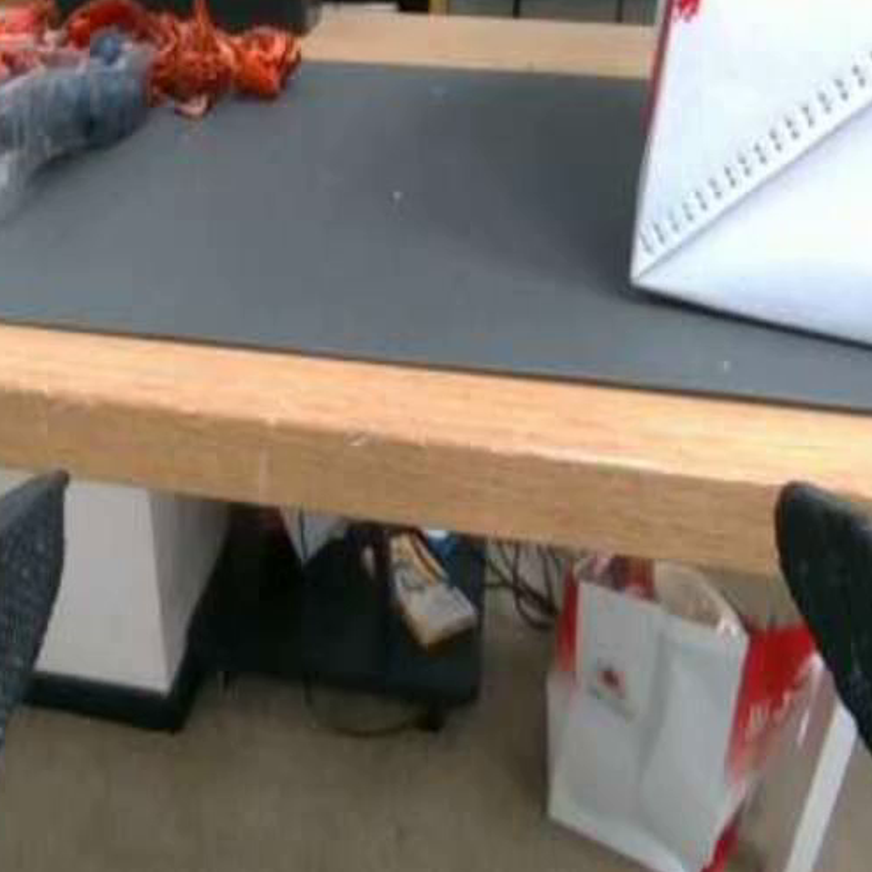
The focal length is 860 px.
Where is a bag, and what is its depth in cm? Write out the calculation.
Location: (675, 691)
Endpoints: (586, 833), (718, 590)
Size in the image = √((718 − 586)² + (833 − 590)²) = 277 px
Real size ≈ 31.8 cm
Distance from the camera = focal length × real size / size in the image = 860 × 31.8 / 277 = 98.7 cm
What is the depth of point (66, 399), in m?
0.249
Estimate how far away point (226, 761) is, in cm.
121.6
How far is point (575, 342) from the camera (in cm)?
27.2
